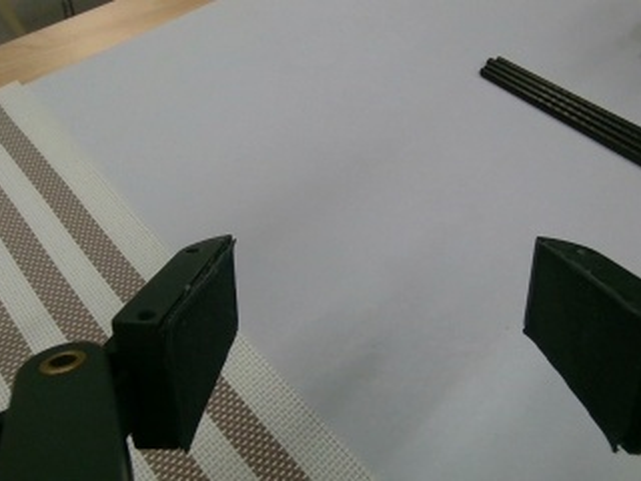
spatial distance the surface at (x=337, y=111) to the surface at (x=435, y=75) (centimetres):
6.2
est. distance the surface at (x=545, y=167) to the surface at (x=463, y=85) (centimetres):
6.8
which nearer the surface at (x=545, y=167) vs the surface at (x=307, y=79):
surface at (x=545, y=167)
the surface at (x=415, y=149) depth value (centimetres):
20.9
spatial distance the surface at (x=307, y=79) to the surface at (x=415, y=149) (centimetres):
7.7
the surface at (x=353, y=229) depth (from camera) (centimetres):
18.5
the surface at (x=337, y=111) distance from lens (centimetres):
22.6
the surface at (x=435, y=75) distance from viewpoint (centimetres):
23.9
